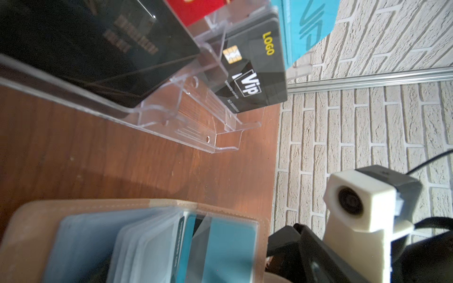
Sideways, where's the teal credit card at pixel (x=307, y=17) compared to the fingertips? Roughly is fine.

right by 6 centimetres

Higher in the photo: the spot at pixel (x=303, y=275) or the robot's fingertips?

the robot's fingertips

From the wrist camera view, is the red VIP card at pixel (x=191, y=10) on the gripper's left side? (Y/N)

Y

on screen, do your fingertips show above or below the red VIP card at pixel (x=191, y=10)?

below

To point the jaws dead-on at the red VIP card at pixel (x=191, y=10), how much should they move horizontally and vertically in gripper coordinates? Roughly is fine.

left by 1 centimetre, up by 11 centimetres

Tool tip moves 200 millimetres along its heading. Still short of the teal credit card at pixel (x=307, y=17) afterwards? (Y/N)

N

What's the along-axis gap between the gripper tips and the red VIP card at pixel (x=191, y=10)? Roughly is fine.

3 centimetres

